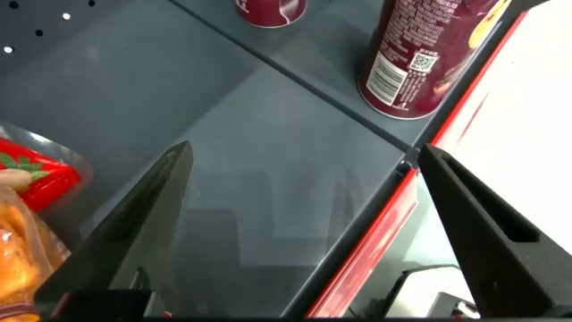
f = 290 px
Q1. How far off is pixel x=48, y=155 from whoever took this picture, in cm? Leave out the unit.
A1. 19.8

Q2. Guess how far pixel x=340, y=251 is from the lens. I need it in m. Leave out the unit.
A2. 0.180

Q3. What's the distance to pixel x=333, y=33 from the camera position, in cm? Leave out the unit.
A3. 26.4

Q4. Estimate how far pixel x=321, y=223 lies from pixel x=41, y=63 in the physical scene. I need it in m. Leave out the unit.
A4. 0.268

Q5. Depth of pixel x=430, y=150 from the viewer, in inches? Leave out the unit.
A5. 4.8

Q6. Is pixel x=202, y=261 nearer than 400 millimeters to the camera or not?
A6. Yes.

